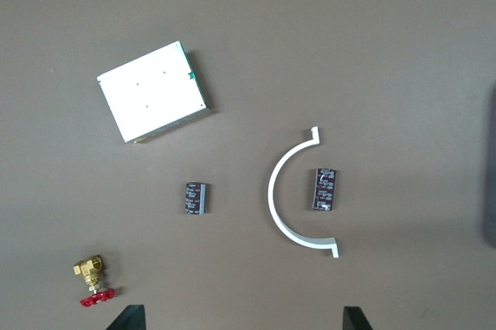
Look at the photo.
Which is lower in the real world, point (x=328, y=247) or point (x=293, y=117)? Point (x=293, y=117)
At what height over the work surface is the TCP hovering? 367 mm
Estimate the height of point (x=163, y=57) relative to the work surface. 38 mm
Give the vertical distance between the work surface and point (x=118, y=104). 37 mm
